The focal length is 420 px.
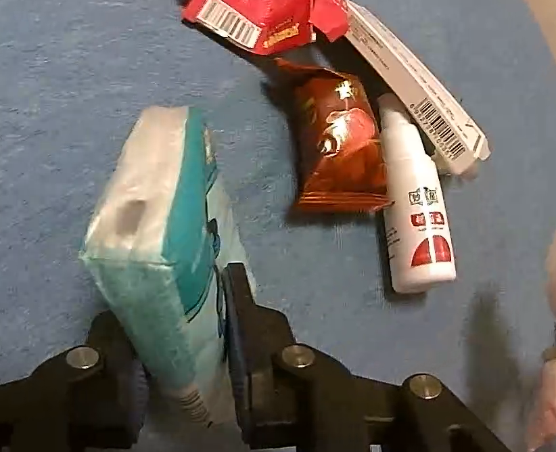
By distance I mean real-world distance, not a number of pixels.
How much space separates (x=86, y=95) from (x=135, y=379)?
10.8cm

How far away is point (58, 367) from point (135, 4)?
0.512 feet

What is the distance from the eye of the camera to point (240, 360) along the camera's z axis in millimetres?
85

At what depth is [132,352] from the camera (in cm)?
8.3

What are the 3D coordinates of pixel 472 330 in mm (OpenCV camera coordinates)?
(110, 60, 209)

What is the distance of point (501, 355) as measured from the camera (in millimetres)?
219

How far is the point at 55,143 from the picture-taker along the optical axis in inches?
5.00

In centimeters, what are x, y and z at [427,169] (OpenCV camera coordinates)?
(6.9, -2.3, 17.9)

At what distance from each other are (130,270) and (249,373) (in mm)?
33

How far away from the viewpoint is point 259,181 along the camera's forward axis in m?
0.16

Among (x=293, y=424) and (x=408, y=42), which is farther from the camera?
(x=408, y=42)

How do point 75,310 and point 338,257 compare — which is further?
point 338,257

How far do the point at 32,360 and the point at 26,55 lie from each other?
11.3cm

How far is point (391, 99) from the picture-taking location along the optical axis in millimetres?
195

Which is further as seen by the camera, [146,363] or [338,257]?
[338,257]

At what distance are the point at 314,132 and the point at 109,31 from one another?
95 millimetres

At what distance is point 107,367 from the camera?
78mm

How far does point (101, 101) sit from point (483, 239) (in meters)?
0.22

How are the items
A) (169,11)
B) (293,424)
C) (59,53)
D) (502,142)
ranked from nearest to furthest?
(293,424)
(59,53)
(169,11)
(502,142)

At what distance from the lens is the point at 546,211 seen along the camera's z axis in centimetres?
29.7

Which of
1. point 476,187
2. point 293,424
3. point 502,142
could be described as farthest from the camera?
point 502,142

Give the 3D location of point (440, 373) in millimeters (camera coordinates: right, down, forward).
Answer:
(84, 74, 189)

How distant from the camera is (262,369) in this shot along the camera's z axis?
82mm
